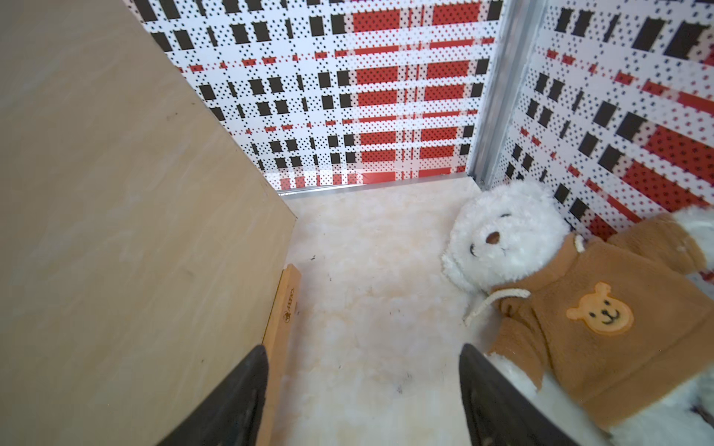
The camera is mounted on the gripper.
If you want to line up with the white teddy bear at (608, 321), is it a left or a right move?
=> right
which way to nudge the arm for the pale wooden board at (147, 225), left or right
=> left
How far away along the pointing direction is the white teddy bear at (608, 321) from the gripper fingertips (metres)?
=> 0.083
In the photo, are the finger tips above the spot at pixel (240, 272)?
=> no
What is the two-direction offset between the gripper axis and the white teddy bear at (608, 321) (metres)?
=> right: 0.198 / down: 0.069
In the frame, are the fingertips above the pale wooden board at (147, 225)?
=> no
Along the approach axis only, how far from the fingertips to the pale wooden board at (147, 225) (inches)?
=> 3.4
